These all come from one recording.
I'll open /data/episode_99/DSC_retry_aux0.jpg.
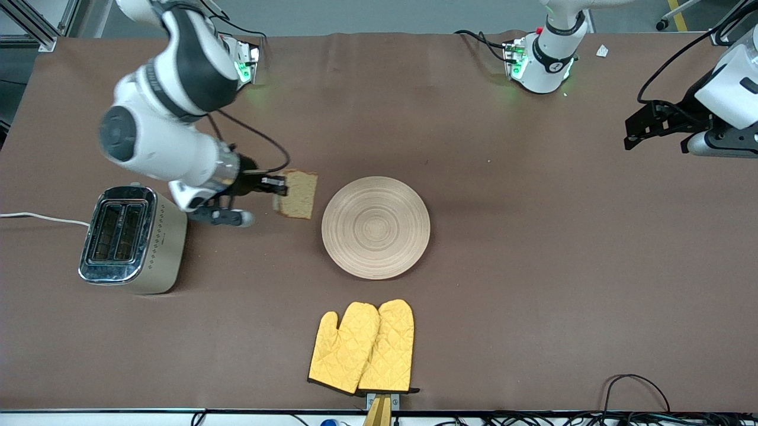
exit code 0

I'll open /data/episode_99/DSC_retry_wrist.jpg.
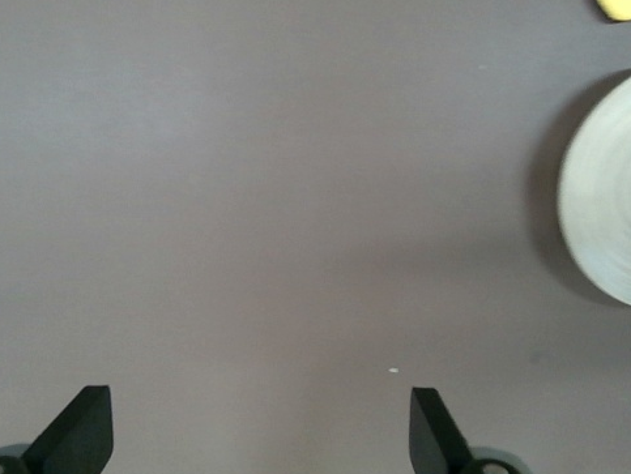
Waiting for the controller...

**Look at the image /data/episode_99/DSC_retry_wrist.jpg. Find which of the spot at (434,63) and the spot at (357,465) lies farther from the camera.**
the spot at (357,465)

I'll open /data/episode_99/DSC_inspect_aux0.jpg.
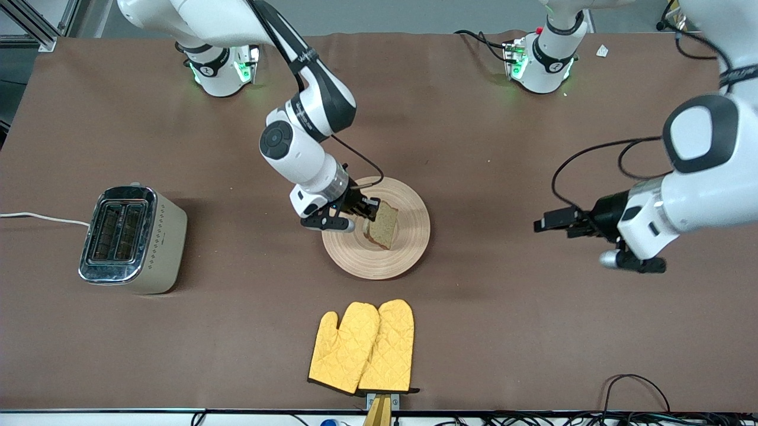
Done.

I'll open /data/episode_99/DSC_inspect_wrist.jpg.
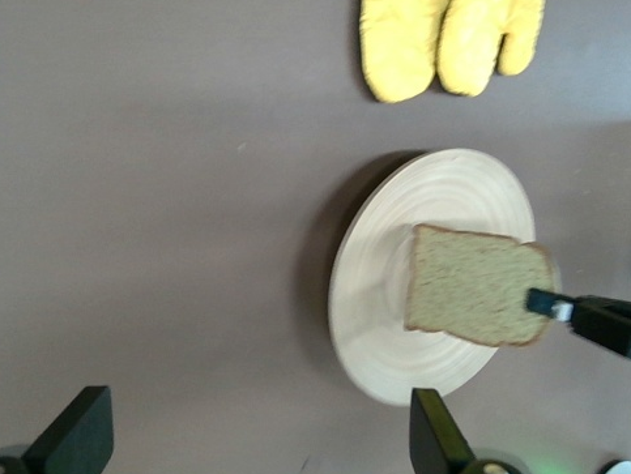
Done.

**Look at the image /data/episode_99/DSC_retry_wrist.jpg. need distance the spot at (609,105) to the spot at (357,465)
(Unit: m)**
roughly 0.549 m

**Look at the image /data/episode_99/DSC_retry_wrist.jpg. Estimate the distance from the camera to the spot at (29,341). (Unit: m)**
roughly 0.635 m

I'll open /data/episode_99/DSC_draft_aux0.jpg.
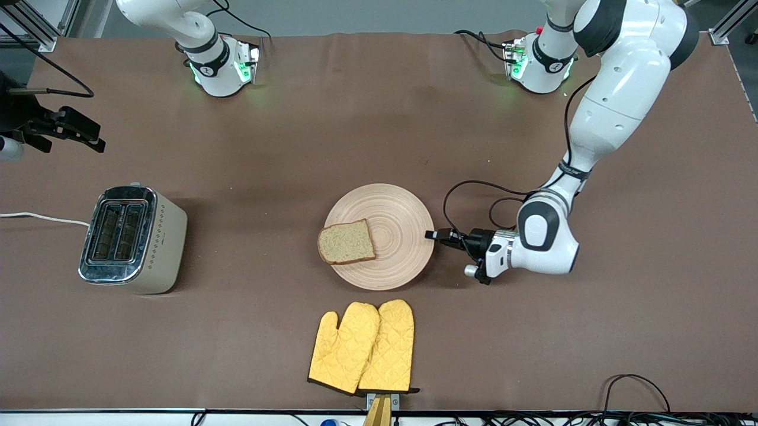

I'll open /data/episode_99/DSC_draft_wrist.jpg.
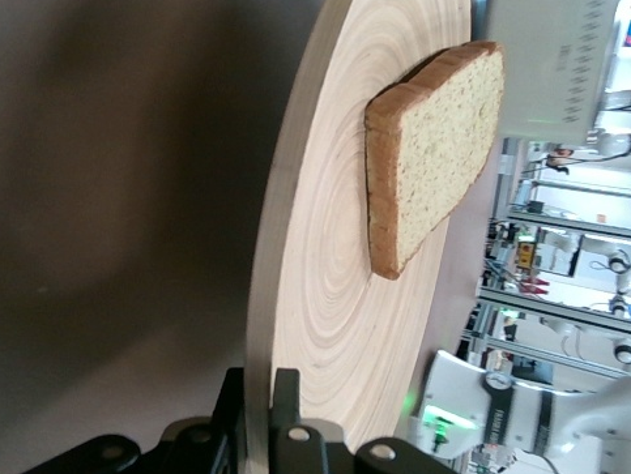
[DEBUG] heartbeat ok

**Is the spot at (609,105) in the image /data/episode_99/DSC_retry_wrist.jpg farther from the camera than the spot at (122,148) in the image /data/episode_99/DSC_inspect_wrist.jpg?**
yes

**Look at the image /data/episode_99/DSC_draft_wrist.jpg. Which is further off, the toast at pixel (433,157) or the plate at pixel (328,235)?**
the toast

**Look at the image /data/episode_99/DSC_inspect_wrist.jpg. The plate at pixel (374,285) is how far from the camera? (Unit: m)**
roughly 0.561 m

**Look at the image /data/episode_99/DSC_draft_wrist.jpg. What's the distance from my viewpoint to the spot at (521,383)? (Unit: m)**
roughly 0.892 m

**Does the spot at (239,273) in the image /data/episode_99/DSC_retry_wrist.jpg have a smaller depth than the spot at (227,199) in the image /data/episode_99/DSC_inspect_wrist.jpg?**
no

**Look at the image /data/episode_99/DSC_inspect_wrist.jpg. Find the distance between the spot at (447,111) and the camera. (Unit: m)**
roughly 0.581 m

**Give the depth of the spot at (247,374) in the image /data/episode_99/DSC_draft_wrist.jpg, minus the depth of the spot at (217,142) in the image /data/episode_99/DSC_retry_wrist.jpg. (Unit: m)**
-0.453 m

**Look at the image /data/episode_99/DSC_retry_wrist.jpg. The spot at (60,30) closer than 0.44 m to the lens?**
no

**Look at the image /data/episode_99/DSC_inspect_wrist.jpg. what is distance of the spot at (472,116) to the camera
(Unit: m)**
roughly 0.602 m

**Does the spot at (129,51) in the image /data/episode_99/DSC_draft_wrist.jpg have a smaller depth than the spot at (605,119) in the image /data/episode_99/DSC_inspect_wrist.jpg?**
yes

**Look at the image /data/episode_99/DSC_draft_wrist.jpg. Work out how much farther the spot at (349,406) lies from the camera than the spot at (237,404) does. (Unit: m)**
roughly 0.157 m

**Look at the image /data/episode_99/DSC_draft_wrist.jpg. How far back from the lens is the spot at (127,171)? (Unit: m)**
roughly 0.174 m

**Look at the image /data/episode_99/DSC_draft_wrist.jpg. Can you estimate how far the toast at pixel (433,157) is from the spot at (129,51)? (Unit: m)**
roughly 0.177 m

